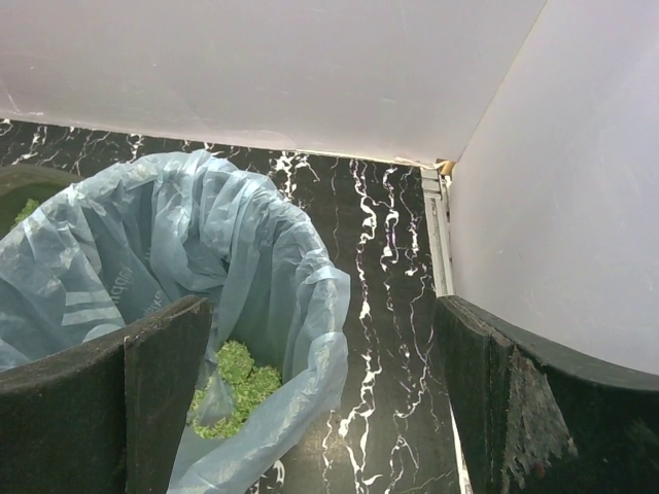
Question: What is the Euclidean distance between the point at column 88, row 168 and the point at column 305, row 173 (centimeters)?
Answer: 35.4 cm

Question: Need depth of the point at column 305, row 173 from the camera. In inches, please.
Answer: 27.8 in

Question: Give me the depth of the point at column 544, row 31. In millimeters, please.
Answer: 520 mm

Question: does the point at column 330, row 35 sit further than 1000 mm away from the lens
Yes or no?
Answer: No

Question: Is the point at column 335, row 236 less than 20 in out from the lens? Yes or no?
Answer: No

